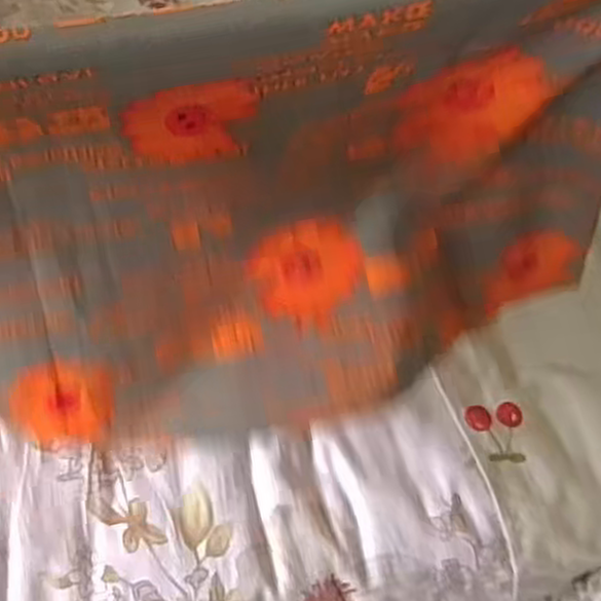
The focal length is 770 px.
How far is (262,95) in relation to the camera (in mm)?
392

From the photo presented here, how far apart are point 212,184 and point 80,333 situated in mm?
133

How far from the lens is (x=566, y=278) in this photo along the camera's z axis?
0.60 meters

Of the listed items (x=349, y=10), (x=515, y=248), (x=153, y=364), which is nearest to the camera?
(x=349, y=10)

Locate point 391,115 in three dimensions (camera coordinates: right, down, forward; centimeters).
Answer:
(5.2, -10.8, 44.5)

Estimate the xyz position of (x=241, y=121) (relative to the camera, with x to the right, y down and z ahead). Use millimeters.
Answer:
(-32, -96, 406)

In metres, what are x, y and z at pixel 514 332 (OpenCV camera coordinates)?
(0.165, 0.021, 0.643)

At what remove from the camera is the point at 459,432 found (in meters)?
0.61

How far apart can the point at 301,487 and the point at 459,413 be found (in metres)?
0.13

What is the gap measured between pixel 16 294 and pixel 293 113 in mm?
205

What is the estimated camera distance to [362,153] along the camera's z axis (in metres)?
0.47

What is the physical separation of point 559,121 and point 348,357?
7.78 inches

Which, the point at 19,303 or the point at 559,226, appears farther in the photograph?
the point at 559,226

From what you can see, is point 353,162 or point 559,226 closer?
point 353,162

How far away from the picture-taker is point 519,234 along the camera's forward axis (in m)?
0.56

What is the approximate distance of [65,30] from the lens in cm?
29.3

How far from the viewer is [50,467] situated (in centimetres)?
55.7

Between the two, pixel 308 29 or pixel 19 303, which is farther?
pixel 19 303

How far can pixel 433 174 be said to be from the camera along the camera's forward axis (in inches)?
19.37

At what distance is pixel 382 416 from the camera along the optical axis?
0.61 metres

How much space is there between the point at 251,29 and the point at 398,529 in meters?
0.39

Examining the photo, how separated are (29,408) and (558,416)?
39.1cm

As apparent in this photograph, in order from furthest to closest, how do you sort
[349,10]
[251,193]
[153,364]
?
[153,364] > [251,193] > [349,10]
